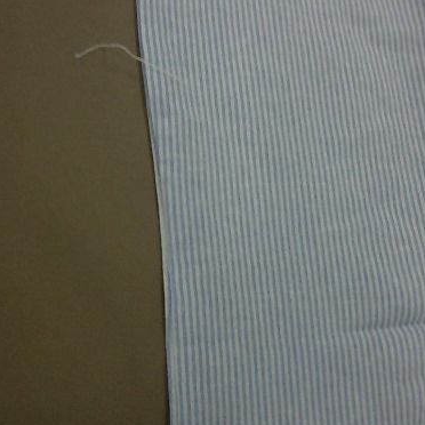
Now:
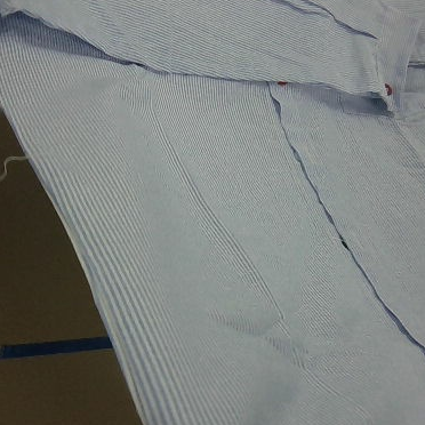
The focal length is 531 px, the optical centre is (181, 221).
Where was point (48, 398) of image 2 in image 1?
out of view
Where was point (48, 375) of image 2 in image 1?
out of view
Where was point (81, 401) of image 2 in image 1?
out of view
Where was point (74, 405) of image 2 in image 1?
out of view
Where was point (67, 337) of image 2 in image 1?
out of view
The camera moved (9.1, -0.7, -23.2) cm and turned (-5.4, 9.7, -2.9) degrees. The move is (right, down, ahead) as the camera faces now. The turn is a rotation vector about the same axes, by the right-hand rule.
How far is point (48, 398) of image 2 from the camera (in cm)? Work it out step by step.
In image 1: out of view, so can't triangulate
Estimated depth ≈ 39.8 cm
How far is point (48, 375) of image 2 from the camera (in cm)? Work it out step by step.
In image 1: out of view, so can't triangulate
Estimated depth ≈ 40.0 cm
